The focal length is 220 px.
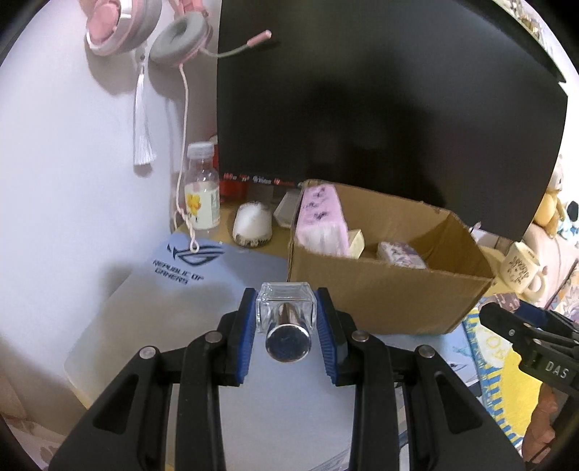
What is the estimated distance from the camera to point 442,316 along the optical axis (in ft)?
0.607

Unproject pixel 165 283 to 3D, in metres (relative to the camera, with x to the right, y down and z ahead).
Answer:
(-0.158, 0.059, 0.256)

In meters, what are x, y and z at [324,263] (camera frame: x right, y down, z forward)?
(0.030, 0.020, 0.172)

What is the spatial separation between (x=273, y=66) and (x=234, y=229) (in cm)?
24.3

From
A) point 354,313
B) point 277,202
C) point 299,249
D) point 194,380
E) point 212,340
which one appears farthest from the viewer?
point 277,202

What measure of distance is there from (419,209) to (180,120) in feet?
1.424

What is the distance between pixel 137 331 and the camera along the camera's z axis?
0.630 feet

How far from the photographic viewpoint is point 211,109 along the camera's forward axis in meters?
0.424

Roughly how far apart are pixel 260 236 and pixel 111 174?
0.242 meters

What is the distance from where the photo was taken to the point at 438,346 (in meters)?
0.203

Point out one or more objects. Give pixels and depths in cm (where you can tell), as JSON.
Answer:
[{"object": "drink bottle", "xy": [203, 188], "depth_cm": 30.6}, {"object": "clear glass perfume bottle", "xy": [284, 306]}, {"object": "cardboard box", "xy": [391, 290], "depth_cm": 17.4}]

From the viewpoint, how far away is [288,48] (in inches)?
7.56

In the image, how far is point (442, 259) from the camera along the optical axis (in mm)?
284

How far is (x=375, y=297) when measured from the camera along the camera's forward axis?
18.3cm

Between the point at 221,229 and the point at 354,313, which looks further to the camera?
the point at 221,229

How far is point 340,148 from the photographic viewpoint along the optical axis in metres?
0.265

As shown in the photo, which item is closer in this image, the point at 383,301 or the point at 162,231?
the point at 383,301

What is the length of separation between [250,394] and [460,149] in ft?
1.261
